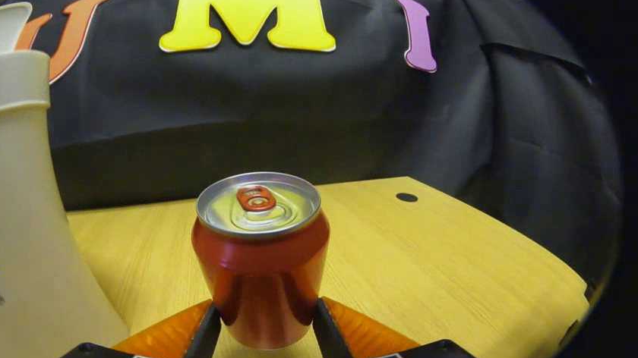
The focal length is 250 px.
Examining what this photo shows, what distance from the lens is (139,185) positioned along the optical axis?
372 mm

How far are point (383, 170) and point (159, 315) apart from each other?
0.570 metres

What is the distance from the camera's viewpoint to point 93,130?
0.918 ft

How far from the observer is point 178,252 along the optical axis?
0.268 m

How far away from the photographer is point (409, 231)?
0.361 metres

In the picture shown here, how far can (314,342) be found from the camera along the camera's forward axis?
162mm

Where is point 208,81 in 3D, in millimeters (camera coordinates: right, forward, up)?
(-178, 356, 197)

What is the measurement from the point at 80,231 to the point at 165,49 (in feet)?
1.322

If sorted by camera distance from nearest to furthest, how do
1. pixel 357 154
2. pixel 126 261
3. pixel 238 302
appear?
1. pixel 238 302
2. pixel 126 261
3. pixel 357 154

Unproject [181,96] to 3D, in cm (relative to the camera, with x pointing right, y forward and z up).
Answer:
(-22.2, 34.4, 16.8)

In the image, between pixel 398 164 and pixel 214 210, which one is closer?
pixel 214 210

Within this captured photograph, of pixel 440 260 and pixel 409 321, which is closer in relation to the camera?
pixel 409 321

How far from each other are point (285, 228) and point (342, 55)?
48.6 centimetres

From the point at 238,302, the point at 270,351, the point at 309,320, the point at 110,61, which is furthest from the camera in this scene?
the point at 110,61

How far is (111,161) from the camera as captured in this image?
320 millimetres

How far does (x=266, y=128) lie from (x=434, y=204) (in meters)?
0.377

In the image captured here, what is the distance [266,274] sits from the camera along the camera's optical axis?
0.075m

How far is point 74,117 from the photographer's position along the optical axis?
25.3cm

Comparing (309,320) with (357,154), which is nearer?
(309,320)

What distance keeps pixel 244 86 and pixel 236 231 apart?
0.387 meters

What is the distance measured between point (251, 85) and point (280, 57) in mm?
84

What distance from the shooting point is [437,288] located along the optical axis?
232mm

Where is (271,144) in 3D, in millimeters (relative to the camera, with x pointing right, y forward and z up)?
(-88, 454, 76)
